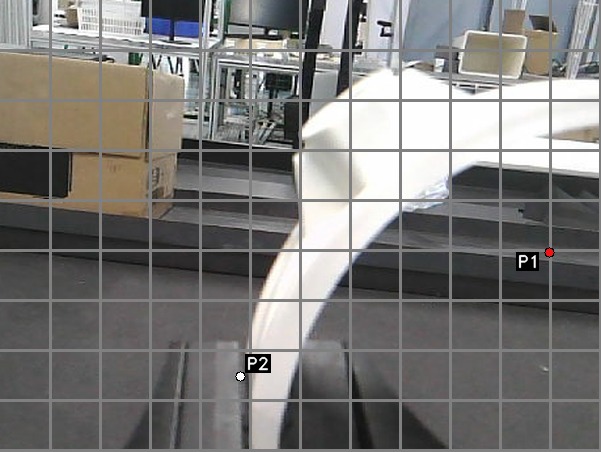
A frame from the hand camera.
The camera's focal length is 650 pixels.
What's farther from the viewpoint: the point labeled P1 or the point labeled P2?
the point labeled P1

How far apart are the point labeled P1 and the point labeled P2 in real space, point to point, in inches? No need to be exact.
47 in

